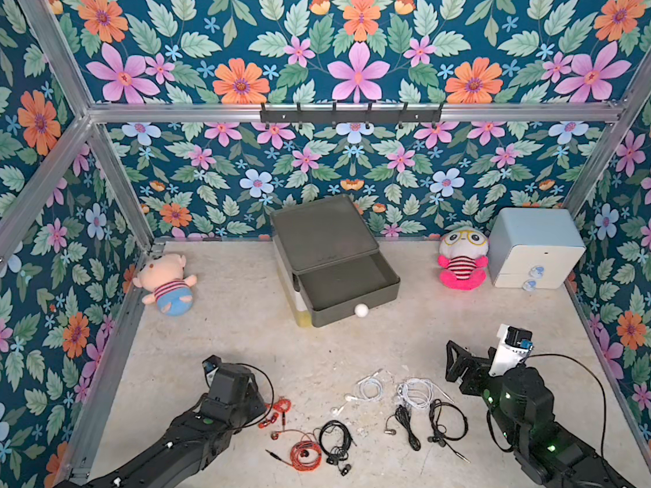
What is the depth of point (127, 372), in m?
0.960
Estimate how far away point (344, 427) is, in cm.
88.2
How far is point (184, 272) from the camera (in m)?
1.095
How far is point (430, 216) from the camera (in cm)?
121.2
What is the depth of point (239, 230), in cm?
124.1
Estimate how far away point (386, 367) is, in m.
0.975
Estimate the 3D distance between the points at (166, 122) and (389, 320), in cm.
71.0
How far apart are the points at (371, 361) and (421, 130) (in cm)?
55.6
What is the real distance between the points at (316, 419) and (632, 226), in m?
0.822
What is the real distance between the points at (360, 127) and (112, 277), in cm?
73.6
